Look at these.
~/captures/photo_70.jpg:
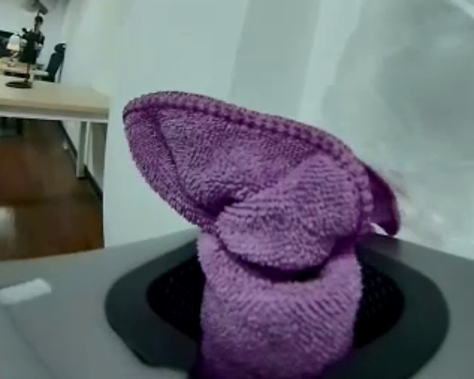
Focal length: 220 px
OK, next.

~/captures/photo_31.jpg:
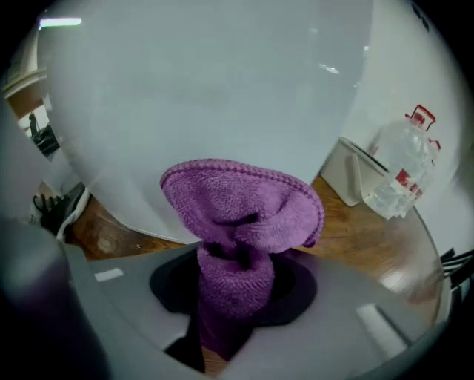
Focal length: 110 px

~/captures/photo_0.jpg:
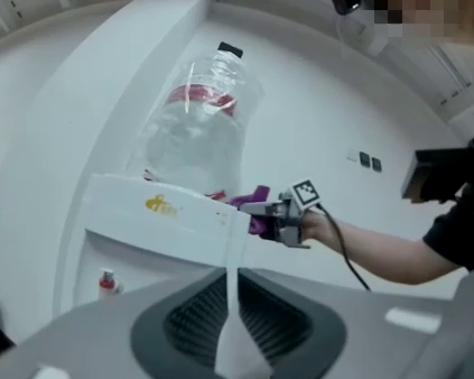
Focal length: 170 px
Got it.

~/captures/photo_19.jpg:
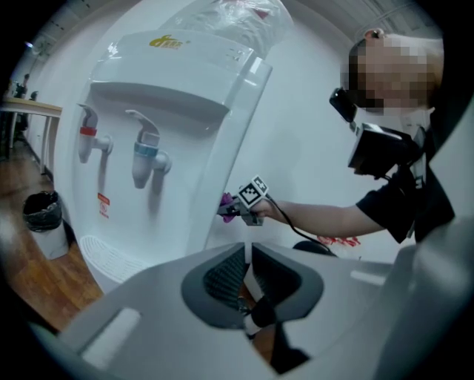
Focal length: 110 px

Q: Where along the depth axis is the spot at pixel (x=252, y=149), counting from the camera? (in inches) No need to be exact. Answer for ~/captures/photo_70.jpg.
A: 3
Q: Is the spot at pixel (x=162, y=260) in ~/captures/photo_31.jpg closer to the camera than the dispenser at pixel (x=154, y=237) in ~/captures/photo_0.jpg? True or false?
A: True
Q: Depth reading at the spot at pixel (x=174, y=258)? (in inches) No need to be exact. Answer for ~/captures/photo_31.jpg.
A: 2
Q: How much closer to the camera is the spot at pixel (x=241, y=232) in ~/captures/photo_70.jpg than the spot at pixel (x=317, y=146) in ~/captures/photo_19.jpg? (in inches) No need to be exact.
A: 20
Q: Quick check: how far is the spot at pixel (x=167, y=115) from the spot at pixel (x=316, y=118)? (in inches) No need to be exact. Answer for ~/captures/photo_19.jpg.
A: 30
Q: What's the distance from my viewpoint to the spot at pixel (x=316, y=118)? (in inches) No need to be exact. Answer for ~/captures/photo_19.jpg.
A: 21
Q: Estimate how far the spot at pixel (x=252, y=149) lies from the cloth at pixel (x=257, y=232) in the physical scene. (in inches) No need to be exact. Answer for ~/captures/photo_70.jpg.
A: 1
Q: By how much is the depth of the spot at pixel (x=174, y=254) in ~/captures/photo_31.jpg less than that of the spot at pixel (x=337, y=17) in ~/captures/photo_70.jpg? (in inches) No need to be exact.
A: 12
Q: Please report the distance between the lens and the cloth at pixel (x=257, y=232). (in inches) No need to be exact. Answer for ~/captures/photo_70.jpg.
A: 3
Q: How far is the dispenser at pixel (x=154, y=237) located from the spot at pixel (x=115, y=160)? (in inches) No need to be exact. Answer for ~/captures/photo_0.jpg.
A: 21
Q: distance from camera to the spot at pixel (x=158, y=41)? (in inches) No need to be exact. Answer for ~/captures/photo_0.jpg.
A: 24
